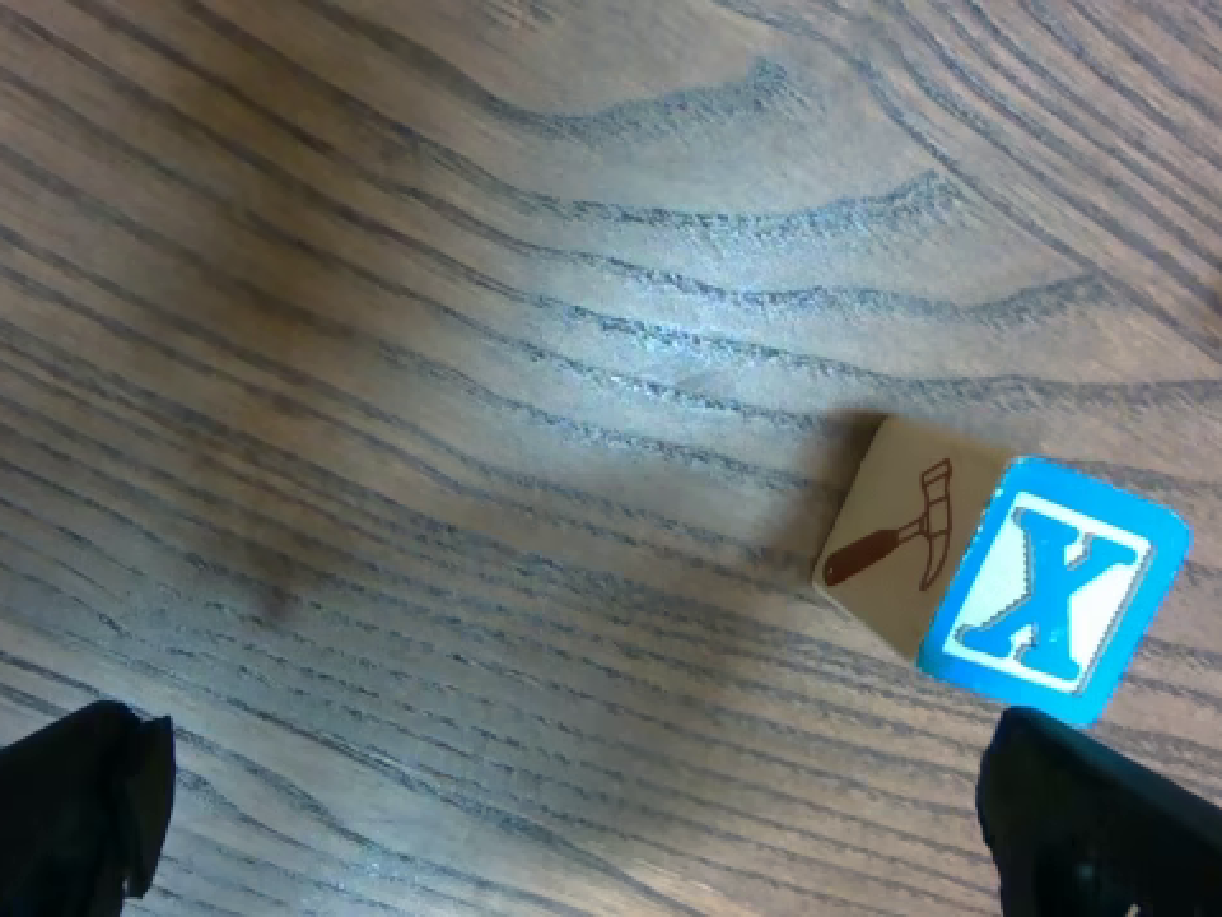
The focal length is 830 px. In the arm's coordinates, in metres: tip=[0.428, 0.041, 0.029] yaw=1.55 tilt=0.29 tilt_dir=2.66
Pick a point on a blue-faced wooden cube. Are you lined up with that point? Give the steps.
Blue-faced wooden cube: pixel (996, 559)
Going straight down, the gripper lands at: (507, 631)
Gap right in the image ≈ 0.060 m
Gap up in the image ≈ 0.019 m
Image right, in the arm's axes = (cos(yaw), sin(yaw)) = (cos(1.55), sin(1.55)) = (0.021, 1.000)
Image up, in the arm's axes = (-sin(yaw), cos(yaw)) = (-1.000, 0.021)
Move = gap right × image right + gap up × image up = 0.060 × (0.021, 1.000) + 0.019 × (-1.000, 0.021) = (-0.018, 0.060) m
New position = tip + move = (0.428, 0.041) + (-0.018, 0.060) = (0.410, 0.101) m
Distance to move = √((-0.018)² + 0.060²) = 0.063 m
Lined up (within 0.02 m)? 0.063 ≥ 0.02, so no
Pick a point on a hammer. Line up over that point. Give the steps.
Hammer: pixel (861, 556)
Going straight down, the gripper lands at: (507, 631)
Gap right in the image ≈ 0.052 m
Gap up in the image ≈ 0.014 m
Image right, in the arm's axes = (cos(yaw), sin(yaw)) = (cos(1.55), sin(1.55)) = (0.021, 1.000)
Image up, in the arm's axes = (-sin(yaw), cos(yaw)) = (-1.000, 0.021)
Move = gap right × image right + gap up × image up = 0.052 × (0.021, 1.000) + 0.014 × (-1.000, 0.021) = (-0.013, 0.052) m
New position = tip + move = (0.428, 0.041) + (-0.013, 0.052) = (0.415, 0.093) m
Distance to move = √((-0.013)² + 0.052²) = 0.054 m
Lined up before the move (within 0.02 m)? 0.054 ≥ 0.02, so no
